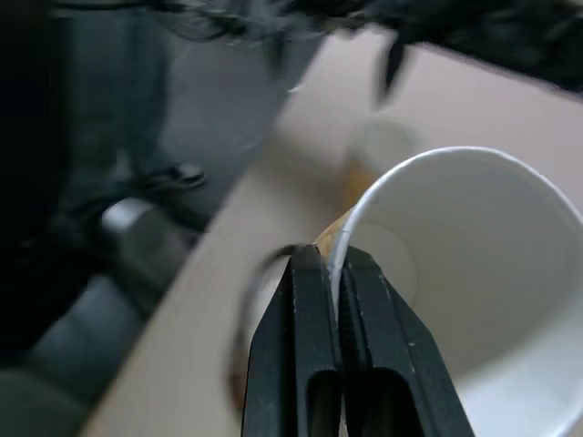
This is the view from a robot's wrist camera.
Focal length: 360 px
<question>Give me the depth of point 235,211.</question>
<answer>~365 millimetres</answer>
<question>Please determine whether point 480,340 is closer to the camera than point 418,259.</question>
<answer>yes</answer>
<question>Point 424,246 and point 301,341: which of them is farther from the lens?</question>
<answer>point 424,246</answer>
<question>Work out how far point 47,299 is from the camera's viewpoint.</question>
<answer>~375 millimetres</answer>
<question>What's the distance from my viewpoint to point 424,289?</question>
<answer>~143 millimetres</answer>
